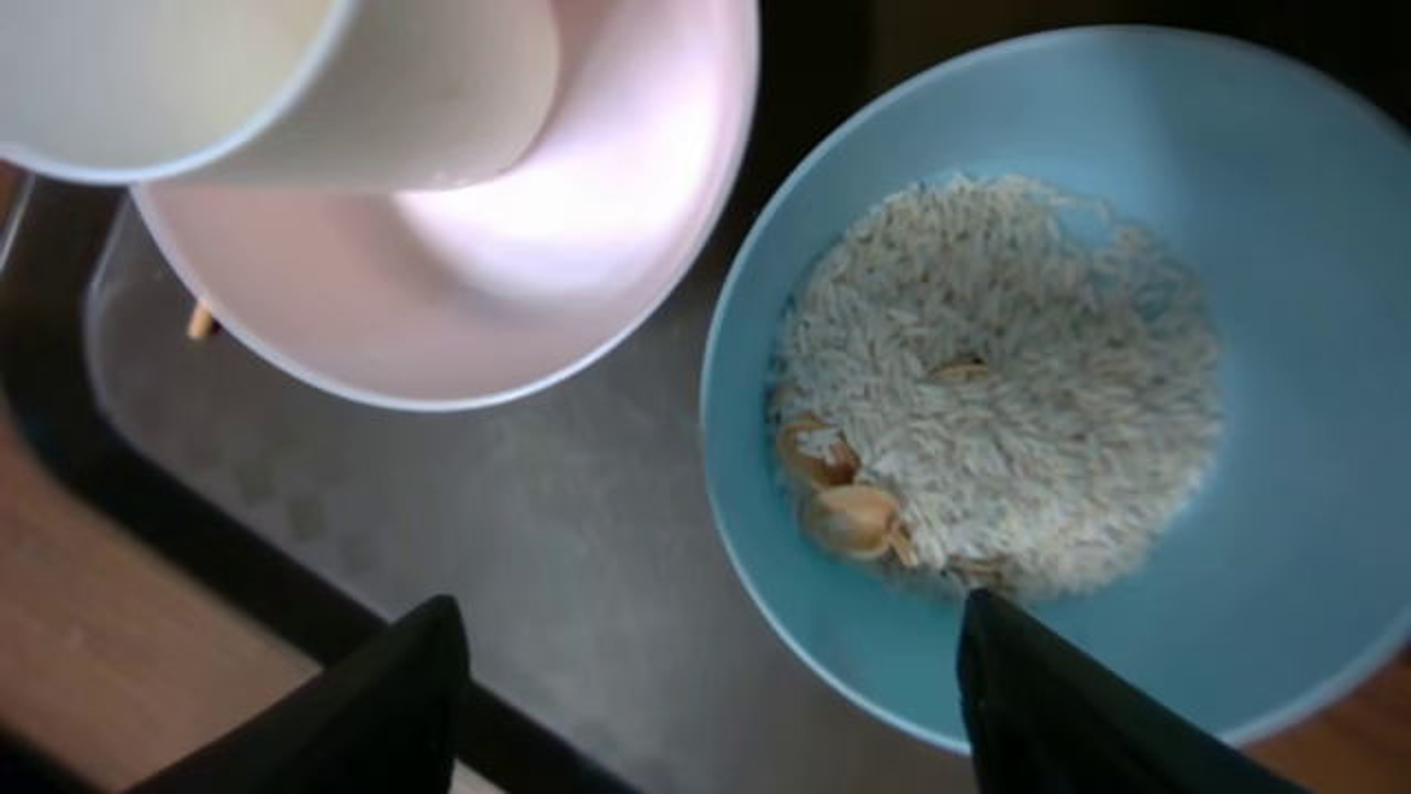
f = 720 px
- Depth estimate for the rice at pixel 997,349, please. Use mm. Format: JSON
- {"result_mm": 160}
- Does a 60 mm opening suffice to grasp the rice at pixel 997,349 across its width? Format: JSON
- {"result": false}
